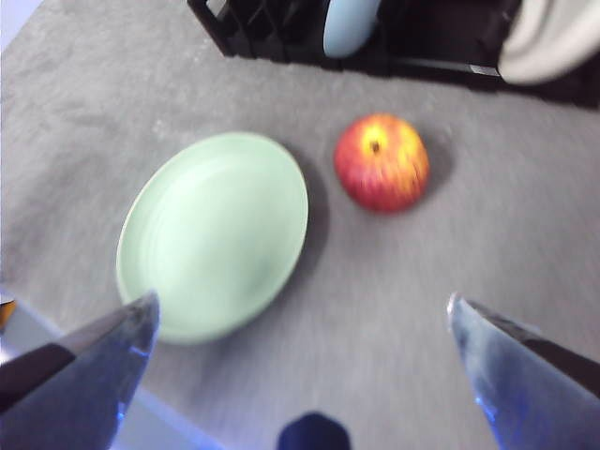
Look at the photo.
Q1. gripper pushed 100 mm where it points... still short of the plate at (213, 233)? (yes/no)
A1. Yes

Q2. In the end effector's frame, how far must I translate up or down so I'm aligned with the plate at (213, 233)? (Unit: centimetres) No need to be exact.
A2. Down: 9 cm

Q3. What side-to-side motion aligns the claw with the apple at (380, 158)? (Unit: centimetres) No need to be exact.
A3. Right: 5 cm

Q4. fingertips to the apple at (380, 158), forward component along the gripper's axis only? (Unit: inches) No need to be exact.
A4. About 8 in

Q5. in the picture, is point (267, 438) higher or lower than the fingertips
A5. Lower

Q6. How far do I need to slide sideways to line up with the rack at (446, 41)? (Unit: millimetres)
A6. Right: 133 mm

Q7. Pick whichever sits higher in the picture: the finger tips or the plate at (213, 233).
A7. The plate at (213, 233)

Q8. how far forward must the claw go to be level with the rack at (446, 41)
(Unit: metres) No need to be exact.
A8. About 0.32 m

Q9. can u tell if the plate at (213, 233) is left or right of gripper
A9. Left

